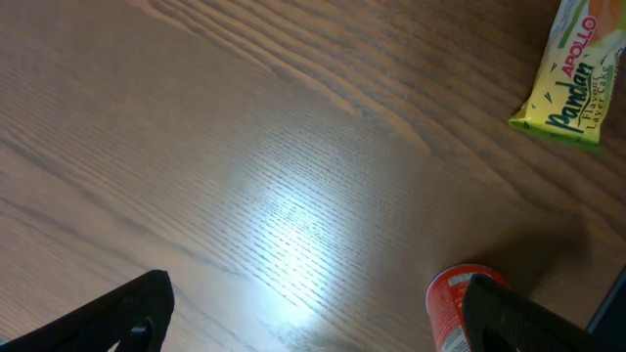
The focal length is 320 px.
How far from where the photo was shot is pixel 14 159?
0.34 m

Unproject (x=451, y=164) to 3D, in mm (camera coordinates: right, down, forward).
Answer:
(103, -9, 241)

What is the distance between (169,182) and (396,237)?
0.21 metres

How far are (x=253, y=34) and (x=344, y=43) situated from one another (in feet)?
0.24

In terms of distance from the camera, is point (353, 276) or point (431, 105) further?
point (353, 276)

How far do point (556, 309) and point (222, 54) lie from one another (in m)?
0.34

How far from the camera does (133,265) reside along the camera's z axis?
33.0 cm

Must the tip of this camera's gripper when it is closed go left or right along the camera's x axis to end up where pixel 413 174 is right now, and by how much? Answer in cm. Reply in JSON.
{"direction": "right", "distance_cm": 7.7}

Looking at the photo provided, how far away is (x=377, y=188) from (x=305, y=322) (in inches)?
5.77

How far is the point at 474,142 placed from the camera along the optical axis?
234mm

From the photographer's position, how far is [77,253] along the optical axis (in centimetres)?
34.4

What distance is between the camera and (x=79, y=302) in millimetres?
359

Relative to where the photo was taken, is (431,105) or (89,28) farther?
(89,28)

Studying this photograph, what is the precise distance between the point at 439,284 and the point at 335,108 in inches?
6.35

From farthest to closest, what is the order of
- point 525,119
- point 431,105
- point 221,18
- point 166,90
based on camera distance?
1. point 166,90
2. point 221,18
3. point 431,105
4. point 525,119

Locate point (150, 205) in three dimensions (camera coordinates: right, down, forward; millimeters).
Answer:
(-162, 29, 310)

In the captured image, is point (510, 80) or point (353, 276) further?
point (353, 276)

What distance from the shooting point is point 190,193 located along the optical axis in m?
0.30

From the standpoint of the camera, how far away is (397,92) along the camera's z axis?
239 mm

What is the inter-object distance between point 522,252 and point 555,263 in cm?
2.4

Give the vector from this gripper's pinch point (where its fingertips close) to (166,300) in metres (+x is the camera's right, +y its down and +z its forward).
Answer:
(-0.043, 0.003, -0.001)

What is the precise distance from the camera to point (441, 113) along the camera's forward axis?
23.5 cm

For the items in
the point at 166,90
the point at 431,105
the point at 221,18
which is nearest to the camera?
the point at 431,105

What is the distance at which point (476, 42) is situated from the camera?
0.22m

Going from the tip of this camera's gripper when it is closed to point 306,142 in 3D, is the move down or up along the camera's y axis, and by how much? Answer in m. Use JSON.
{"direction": "up", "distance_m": 0.062}

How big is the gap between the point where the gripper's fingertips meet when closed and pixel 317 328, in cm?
22.9

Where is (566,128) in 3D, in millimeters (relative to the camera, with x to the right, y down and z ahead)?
(163, -31, 204)
